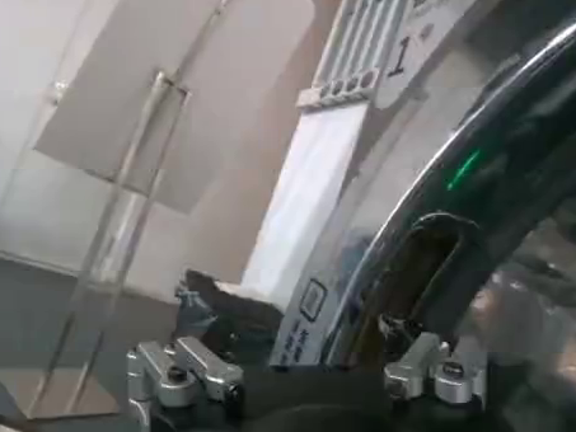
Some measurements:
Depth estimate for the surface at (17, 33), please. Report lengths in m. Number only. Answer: 2.41
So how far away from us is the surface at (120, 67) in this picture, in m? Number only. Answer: 1.17
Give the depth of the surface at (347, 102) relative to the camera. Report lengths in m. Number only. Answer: 1.71
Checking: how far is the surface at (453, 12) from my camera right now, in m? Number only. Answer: 0.27
